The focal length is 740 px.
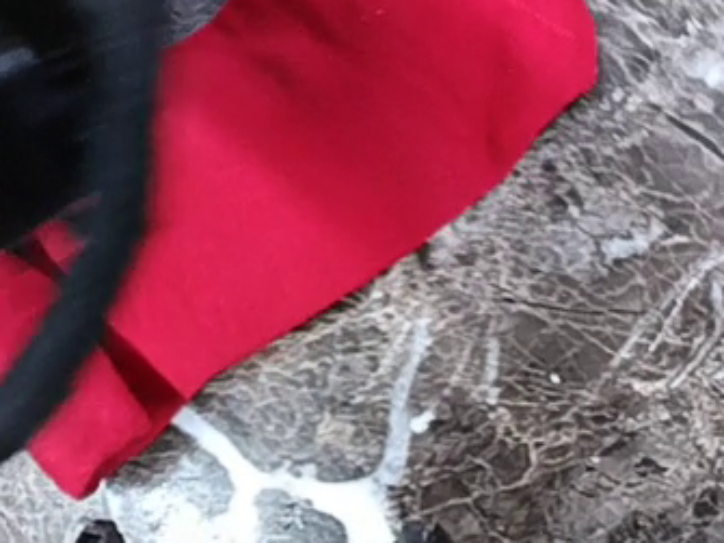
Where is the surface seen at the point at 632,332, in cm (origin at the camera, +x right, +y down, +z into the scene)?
(5.9, 1.3, 15.5)

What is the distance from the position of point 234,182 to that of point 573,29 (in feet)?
0.287

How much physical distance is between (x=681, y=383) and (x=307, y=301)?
85 mm

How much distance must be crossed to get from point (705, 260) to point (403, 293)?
2.74 inches

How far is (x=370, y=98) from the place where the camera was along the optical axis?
17.0 centimetres

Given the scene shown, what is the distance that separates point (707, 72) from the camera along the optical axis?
165 millimetres

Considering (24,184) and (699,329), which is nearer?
(24,184)

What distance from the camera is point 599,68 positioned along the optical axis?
168 millimetres

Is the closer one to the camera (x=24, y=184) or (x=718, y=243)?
(x=24, y=184)

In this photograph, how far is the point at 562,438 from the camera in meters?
0.152

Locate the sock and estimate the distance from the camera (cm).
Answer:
(340, 107), 17.0 cm

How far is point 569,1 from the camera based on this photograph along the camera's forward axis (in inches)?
6.54

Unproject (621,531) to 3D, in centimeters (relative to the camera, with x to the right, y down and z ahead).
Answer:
(5.7, 5.4, 14.7)

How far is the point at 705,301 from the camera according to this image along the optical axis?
154 millimetres

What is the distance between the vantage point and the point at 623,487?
149 millimetres

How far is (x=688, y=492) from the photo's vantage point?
0.481 ft

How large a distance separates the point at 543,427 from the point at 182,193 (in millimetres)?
95

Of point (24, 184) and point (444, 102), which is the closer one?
point (24, 184)
